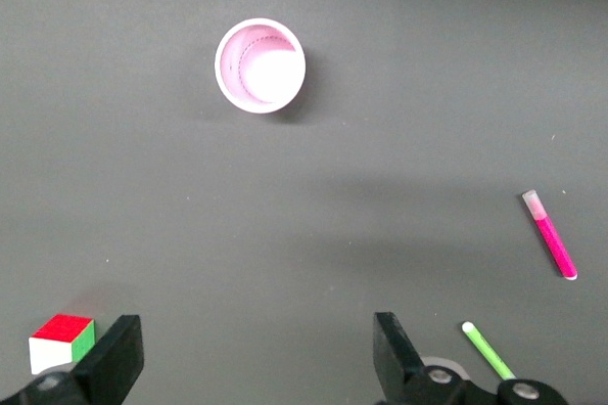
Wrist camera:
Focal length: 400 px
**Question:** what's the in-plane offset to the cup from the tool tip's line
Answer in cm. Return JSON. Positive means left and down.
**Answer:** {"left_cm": 2.1, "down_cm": -19.3}

